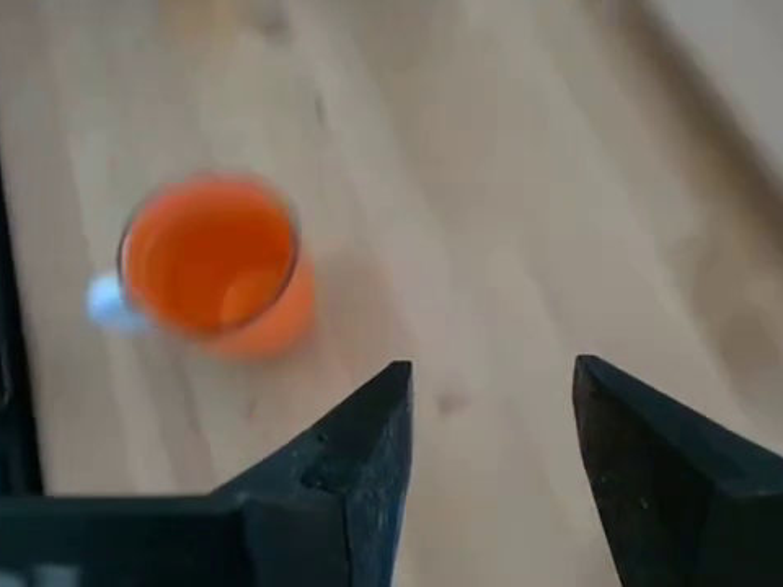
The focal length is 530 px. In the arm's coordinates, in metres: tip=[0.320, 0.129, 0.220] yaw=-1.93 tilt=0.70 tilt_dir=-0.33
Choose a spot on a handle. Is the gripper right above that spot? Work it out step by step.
Handle: pixel (113, 315)
Spot straight below the gripper: (470, 449)
Offset right in the image ~ -0.191 m
Offset up in the image ~ 0.064 m
Image right, in the arm's axes = (cos(yaw), sin(yaw)) = (cos(-1.93), sin(-1.93)) = (-0.352, -0.936)
Image up, in the arm's axes = (-sin(yaw), cos(yaw)) = (0.936, -0.352)
Move = offset right * image right + offset up * image up = -0.191 * (-0.352, -0.936) + 0.064 * (0.936, -0.352) = (0.127, 0.156) m
Target = tip + move = (0.320, 0.129) + (0.127, 0.156) = (0.447, 0.285) m
Distance to move = sqrt(0.127**2 + 0.156**2) = 0.201 m
Lined up (within 0.02 m)? 0.201 >= 0.02, so no
